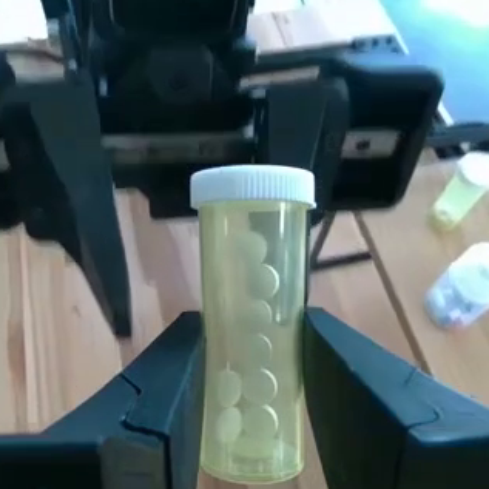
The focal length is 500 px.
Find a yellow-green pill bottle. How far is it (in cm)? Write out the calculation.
Location: (249, 344)
Opposite edges: (252, 165), (252, 483)
Apparent size = 483 - 165 = 318 px
Actual size ≈ 6.4 cm
Distance = focal length × actual size / apparent size = 500 × 6.4 / 318 = 10.1 cm
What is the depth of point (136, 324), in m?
0.484
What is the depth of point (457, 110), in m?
1.889
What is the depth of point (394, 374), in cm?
7.4
